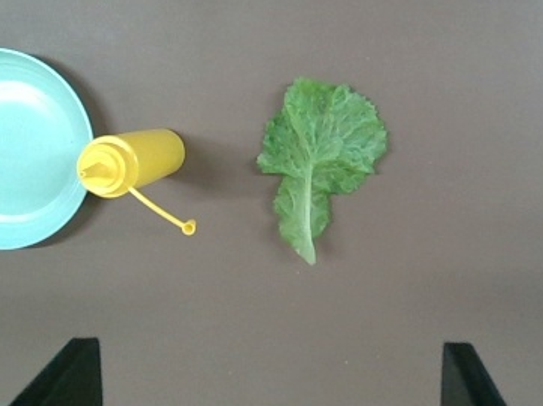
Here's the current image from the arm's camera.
Operator: Say the yellow squeeze bottle at <122, 163> is blown rightward. Does it drift toward the middle or the edge of the image? Format: JSON
Robot: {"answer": "the middle"}
Operator: Would sliding the leaf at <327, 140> leftward in the image start closing the horizontal gap to the yellow squeeze bottle at <122, 163>? Format: JSON
Robot: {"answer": "yes"}
